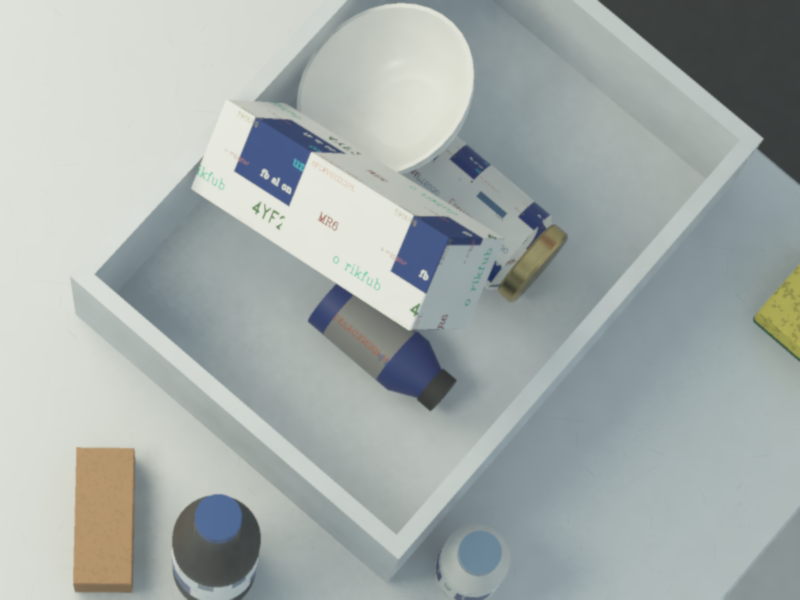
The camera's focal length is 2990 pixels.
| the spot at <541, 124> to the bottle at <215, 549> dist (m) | 0.47 |
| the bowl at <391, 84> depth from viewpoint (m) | 2.17 |
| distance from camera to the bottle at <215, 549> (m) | 1.96 |
